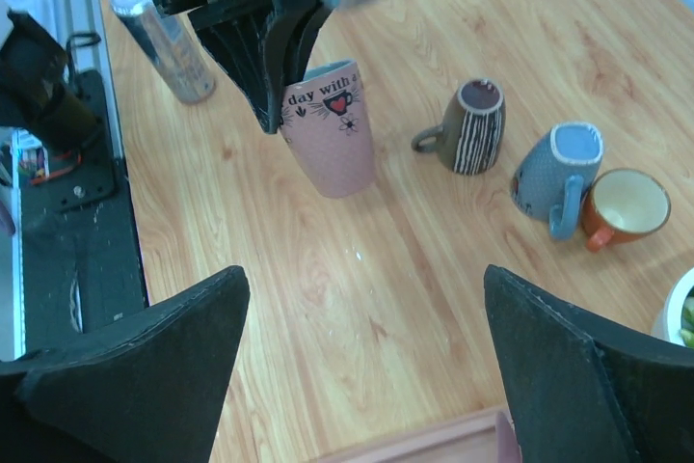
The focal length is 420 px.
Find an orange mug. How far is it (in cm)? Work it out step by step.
Pixel: (626, 207)
Endpoints: (581, 218), (665, 192)
Size in pixels = √((665 - 581)² + (218 - 192)²) = 88 px
Real size ≈ 7.2 cm
Depth = focal length × real size / size in pixels = 420 × 7.2 / 88 = 34.4 cm
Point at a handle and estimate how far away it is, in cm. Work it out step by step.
Pixel: (563, 217)
Endpoints: (560, 239), (569, 177)
Size in pixels = √((569 - 560)² + (239 - 177)²) = 63 px
Real size ≈ 5.6 cm
Depth = focal length × real size / size in pixels = 420 × 5.6 / 63 = 37.3 cm
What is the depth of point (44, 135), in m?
0.44
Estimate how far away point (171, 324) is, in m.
0.09
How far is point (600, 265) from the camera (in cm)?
39.1
